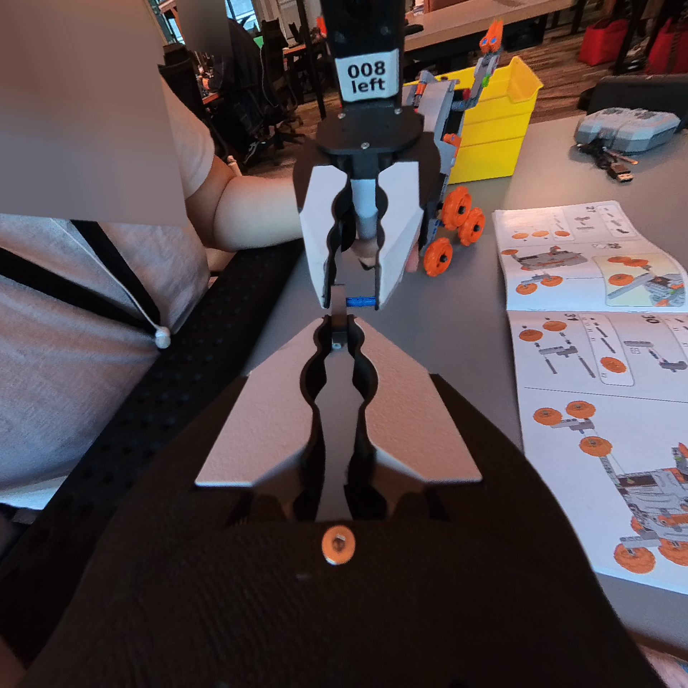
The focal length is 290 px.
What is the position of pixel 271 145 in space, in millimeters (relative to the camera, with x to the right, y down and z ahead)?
(-855, -2330, 3384)

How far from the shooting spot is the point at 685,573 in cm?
13.6

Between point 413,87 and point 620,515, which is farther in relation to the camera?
point 413,87

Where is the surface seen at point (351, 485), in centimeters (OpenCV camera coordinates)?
(0.5, 9.5, 19.4)

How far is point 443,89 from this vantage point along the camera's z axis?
24.5cm

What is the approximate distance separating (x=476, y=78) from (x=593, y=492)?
342mm

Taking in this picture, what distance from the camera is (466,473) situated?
0.066 meters

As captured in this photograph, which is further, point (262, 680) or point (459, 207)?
point (459, 207)

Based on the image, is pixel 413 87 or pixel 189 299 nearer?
pixel 413 87

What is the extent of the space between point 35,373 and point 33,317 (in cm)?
3.9

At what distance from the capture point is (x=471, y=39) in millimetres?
1174

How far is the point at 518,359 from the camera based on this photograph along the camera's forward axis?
22.3 cm

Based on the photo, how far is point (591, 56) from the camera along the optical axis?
9.693 feet

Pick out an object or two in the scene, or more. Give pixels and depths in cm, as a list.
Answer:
- grey beam (338, 335): 14.6 cm
- grey hub (629, 128): 37.2 cm
- open instruction booklet (595, 335): 22.0 cm
- blue pin (359, 301): 15.2 cm
- yellow bin (495, 123): 37.5 cm

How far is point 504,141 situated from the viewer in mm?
389

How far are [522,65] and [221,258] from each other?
525 mm

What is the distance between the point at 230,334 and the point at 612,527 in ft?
1.023

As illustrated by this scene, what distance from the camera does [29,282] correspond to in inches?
7.69
